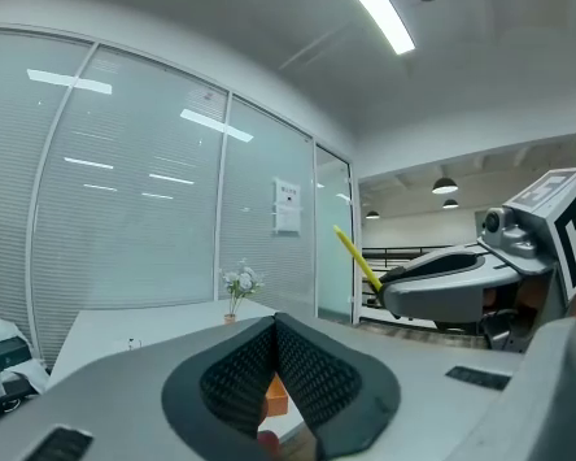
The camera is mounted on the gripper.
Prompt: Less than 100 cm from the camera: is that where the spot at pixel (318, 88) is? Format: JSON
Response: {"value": false}

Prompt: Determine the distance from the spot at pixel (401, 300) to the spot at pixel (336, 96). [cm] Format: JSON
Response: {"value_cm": 340}

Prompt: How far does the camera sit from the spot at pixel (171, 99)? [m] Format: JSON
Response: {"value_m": 1.06}

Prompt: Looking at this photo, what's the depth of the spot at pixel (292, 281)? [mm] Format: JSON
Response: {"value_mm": 1774}

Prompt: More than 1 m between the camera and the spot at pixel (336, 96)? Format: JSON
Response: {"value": true}

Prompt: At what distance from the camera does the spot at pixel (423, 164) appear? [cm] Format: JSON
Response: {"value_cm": 215}

